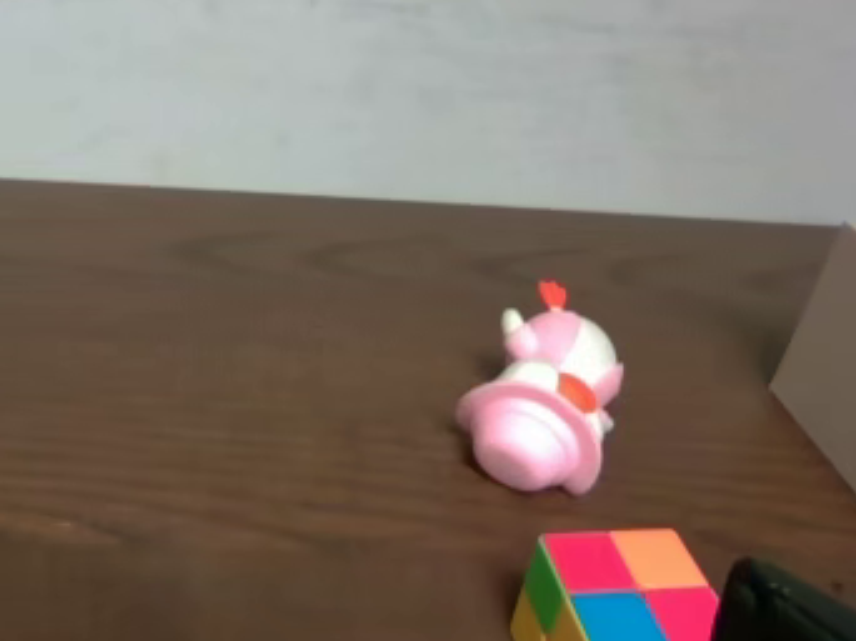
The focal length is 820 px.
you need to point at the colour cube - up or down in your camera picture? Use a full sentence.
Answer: To point straight at the colour cube, the robot's hand shifts in its camera picture down.
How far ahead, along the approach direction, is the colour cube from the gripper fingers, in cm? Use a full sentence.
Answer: In the gripper's forward direction, the gap from the tips to the colour cube measures 11.0 cm.
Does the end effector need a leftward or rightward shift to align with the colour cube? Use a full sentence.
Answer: With the gripper as reference, the colour cube sits to the right.
